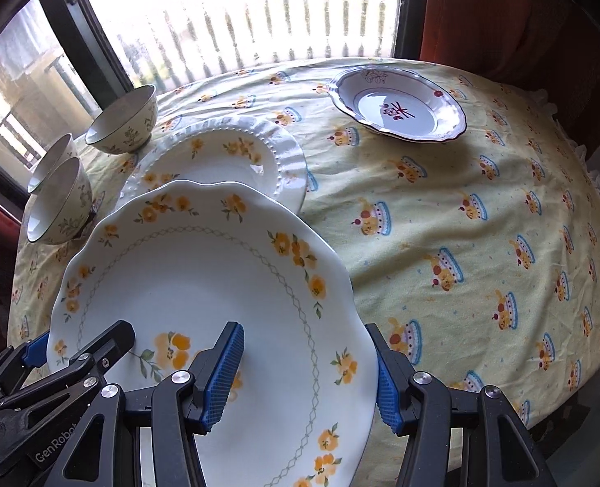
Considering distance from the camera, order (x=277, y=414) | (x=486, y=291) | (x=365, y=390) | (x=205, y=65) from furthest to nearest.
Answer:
1. (x=205, y=65)
2. (x=486, y=291)
3. (x=277, y=414)
4. (x=365, y=390)

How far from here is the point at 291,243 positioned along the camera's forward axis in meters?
0.114

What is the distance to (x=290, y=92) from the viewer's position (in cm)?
31.8

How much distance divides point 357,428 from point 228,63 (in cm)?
223.7

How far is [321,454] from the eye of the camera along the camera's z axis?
0.080 m

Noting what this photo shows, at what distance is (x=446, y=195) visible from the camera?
0.745ft

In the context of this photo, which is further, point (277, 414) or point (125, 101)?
point (125, 101)

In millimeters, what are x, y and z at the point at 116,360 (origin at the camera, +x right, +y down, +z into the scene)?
(-106, 64, 105)

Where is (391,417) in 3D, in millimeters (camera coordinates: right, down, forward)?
(31, 58, 66)

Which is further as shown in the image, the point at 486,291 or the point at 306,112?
the point at 306,112

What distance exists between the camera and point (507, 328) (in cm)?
16.6

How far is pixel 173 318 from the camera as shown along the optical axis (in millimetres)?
133

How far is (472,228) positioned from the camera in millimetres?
207

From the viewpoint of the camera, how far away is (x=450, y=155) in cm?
24.9

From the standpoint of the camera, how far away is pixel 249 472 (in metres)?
0.089

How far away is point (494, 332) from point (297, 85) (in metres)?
0.396

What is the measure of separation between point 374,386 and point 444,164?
257 millimetres

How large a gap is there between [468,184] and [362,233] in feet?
0.479

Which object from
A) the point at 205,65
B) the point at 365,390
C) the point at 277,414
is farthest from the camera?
the point at 205,65

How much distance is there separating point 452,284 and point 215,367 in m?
0.197

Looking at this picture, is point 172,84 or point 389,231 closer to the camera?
point 389,231

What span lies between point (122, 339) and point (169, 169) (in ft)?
0.644

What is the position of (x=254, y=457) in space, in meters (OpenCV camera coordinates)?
(-0.024, 0.110, 0.094)
